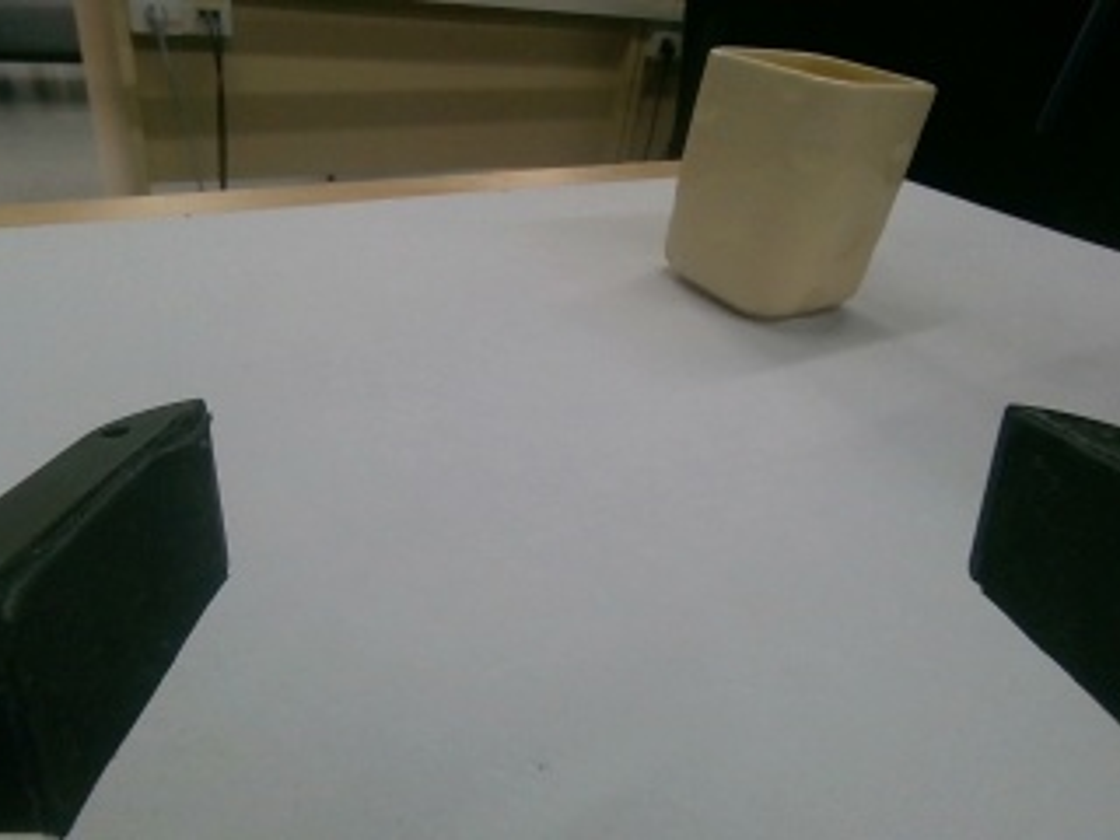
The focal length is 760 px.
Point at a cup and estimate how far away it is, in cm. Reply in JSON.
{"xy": [796, 173], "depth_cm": 33.0}
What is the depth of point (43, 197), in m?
2.237
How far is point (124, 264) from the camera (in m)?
0.345
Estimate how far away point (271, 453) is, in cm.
24.5
